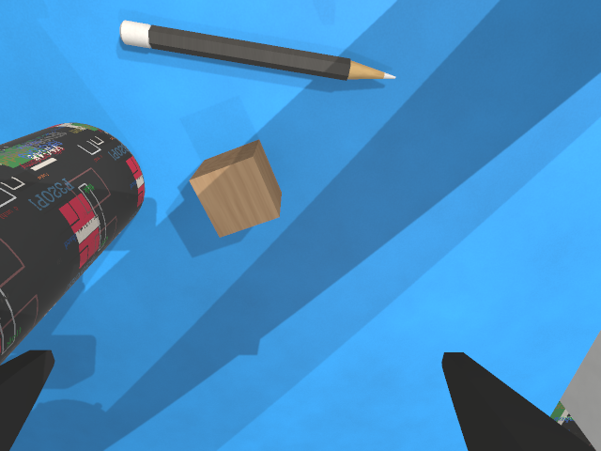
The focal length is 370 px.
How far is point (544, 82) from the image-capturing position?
161mm

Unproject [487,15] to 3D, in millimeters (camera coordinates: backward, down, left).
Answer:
(-149, -85, -76)

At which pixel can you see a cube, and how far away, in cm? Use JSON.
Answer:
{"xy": [238, 189], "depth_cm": 15.1}

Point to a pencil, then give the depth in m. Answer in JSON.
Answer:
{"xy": [245, 52], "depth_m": 0.146}

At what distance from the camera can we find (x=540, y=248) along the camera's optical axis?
0.653 ft

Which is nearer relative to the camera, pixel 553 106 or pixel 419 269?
pixel 553 106

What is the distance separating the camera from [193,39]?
144mm

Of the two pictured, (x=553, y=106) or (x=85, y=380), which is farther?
(x=85, y=380)

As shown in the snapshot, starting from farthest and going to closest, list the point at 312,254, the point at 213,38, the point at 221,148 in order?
the point at 312,254 → the point at 221,148 → the point at 213,38

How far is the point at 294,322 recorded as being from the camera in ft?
0.722

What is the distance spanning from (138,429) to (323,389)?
13.7 cm

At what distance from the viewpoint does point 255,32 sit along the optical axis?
150 mm

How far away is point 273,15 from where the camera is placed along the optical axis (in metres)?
0.148

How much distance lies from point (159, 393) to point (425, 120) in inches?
9.23

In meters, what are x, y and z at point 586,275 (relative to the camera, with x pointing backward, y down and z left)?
(-0.207, 0.028, -0.162)

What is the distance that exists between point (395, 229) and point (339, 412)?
0.481ft

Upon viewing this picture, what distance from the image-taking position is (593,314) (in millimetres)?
220

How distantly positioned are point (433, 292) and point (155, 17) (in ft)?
0.633

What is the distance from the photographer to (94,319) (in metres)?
0.217
